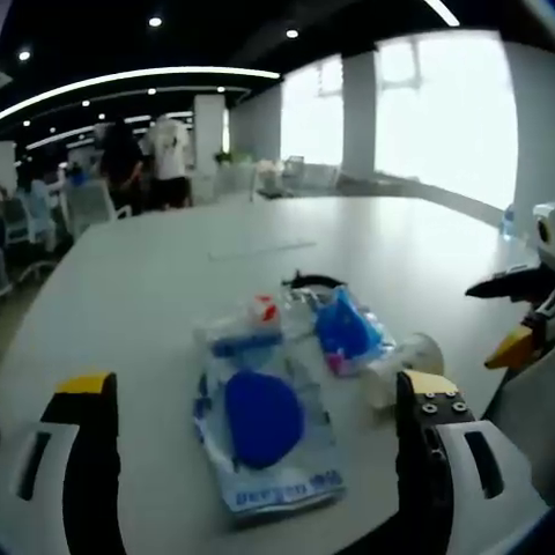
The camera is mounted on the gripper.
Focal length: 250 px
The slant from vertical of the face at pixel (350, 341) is 51 deg.
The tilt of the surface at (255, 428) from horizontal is 3 deg.
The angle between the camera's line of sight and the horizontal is 28 deg.
